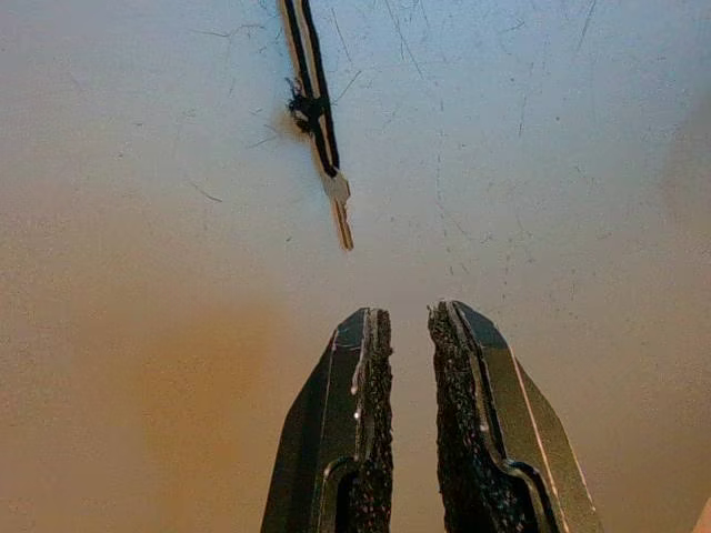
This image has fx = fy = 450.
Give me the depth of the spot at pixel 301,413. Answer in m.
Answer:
0.076 metres.
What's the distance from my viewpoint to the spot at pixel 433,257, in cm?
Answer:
20.1 centimetres.
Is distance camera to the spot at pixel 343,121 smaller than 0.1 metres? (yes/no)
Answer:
No.
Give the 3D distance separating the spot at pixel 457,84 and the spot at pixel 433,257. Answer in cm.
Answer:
7.1 centimetres.
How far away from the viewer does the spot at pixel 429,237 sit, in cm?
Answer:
19.6 centimetres.
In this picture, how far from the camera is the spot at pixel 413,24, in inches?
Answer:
6.4 inches.
